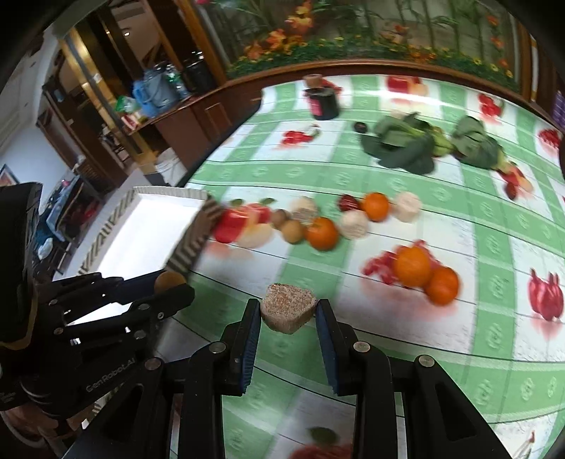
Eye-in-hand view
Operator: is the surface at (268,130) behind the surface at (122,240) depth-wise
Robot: Yes.
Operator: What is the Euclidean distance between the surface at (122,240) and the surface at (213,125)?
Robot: 121.9 cm.
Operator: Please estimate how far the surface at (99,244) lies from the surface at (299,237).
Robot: 35.3 cm.
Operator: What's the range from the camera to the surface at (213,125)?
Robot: 120.4 cm.
